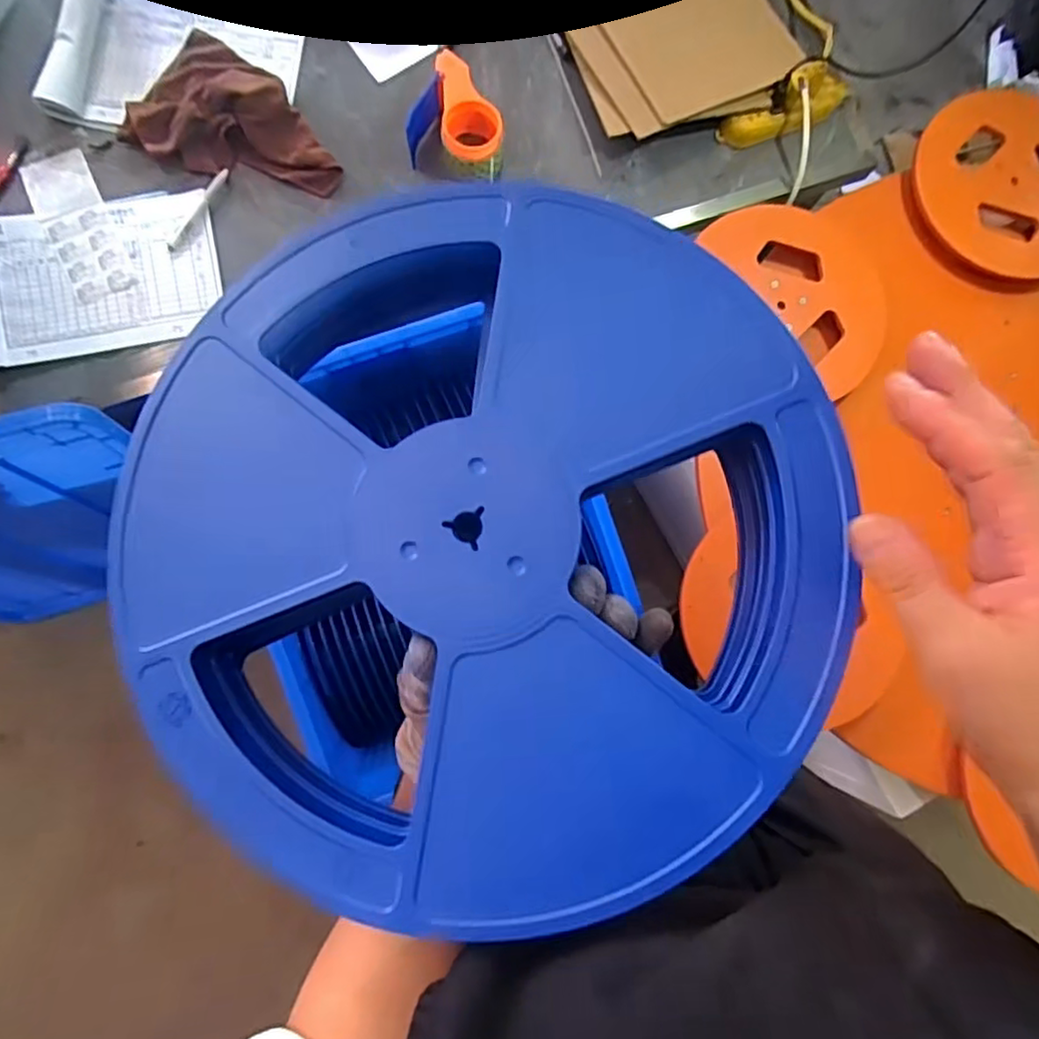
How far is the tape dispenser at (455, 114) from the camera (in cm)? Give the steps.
Endpoints: (451, 50), (451, 174)
Real size: about 17.2 cm
Size in the image = 174 - 50 = 124 px
Focal length: about 630 px
Depth = focal length * real size / size in the image = 630 * 17.2 / 124 = 87.4 cm
